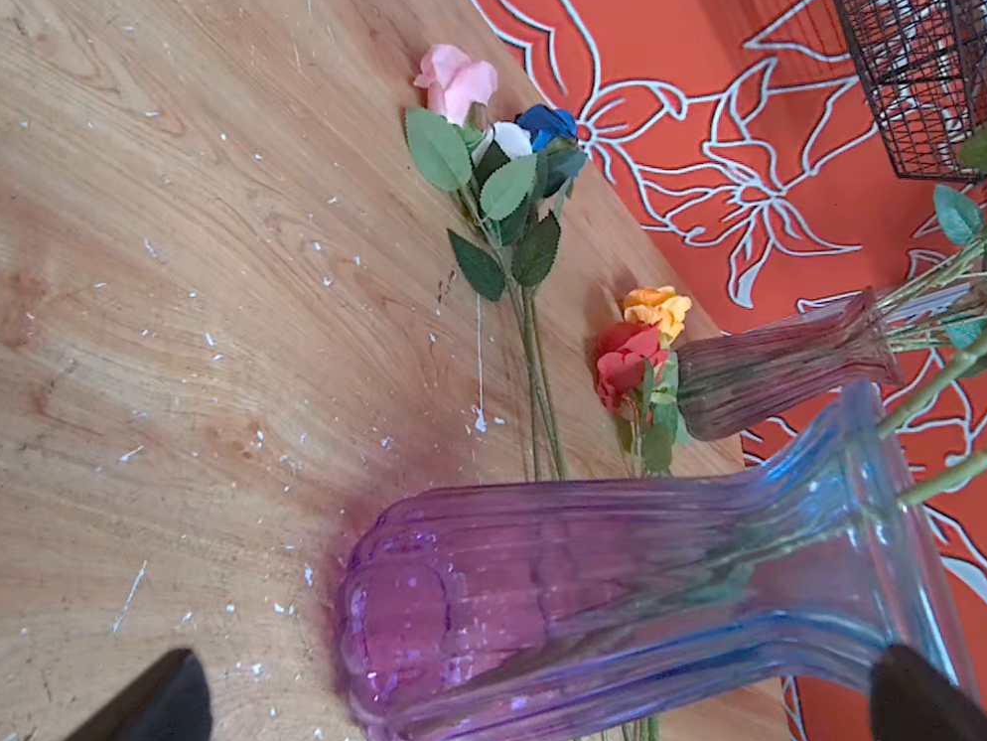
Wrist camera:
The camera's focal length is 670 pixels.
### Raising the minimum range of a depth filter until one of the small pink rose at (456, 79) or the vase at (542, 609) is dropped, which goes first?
the vase

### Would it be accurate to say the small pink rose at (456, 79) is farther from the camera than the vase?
yes

